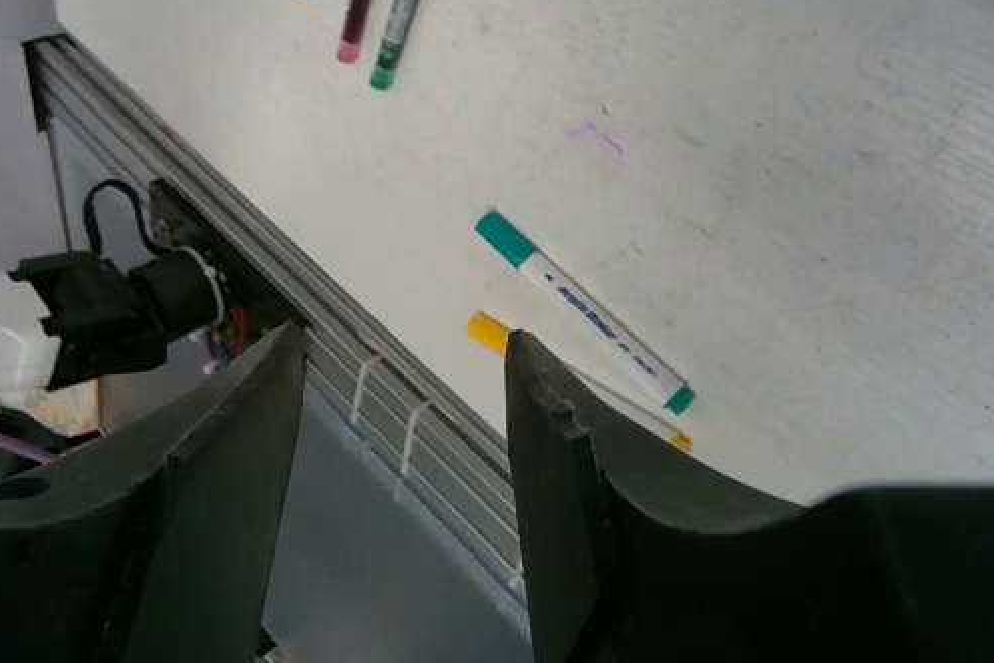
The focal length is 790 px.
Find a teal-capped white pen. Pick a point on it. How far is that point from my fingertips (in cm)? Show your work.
Where the fingertips would meet: pixel (402, 344), depth ≈ 14.9 cm
Teal-capped white pen: pixel (497, 230), depth ≈ 36.5 cm
Ahead = object depth − fingertip depth = 36.5 − 14.9 = 21.6 cm
Right of the fingertips ≈ 3.4 cm
Down from the fingertips ≈ -2.9 cm
Total distance = √(ahead² + right² + down²) = √(21.6² + 3.4² + (-2.9)²) = 22.1 cm
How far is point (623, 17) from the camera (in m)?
0.287
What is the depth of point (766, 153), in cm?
26.6
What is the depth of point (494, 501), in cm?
46.4
